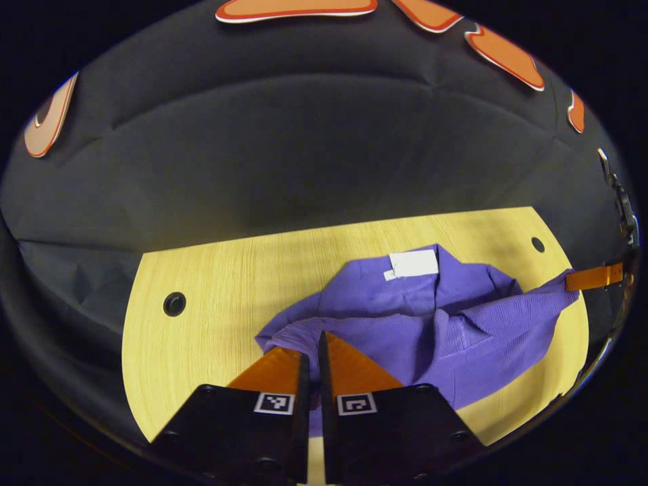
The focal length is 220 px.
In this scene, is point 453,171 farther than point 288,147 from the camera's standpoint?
Yes

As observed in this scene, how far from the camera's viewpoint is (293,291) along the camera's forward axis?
33.8 centimetres

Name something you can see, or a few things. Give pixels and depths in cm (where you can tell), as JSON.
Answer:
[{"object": "purple knit garment", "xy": [423, 318]}, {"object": "white neck label", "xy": [414, 263], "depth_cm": 33.5}, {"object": "wooden table", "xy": [206, 331], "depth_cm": 29.9}]

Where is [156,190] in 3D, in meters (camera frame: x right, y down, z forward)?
(-0.233, -0.086, 0.227)

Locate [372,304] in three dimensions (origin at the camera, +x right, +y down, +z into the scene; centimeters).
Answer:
(7.5, 10.5, 31.2)

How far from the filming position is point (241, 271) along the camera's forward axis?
0.366 metres

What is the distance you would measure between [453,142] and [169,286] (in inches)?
21.98

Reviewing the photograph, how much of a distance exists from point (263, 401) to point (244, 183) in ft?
0.879

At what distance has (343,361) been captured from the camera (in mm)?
104

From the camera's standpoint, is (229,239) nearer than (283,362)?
No

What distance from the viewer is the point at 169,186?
229 millimetres

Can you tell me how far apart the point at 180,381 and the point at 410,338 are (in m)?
0.379

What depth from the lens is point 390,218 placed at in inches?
15.93

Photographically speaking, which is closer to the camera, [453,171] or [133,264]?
[453,171]

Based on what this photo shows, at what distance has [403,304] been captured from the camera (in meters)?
0.309

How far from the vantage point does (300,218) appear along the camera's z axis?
1.190ft

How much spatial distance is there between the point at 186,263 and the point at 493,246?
659 mm

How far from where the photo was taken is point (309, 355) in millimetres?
115
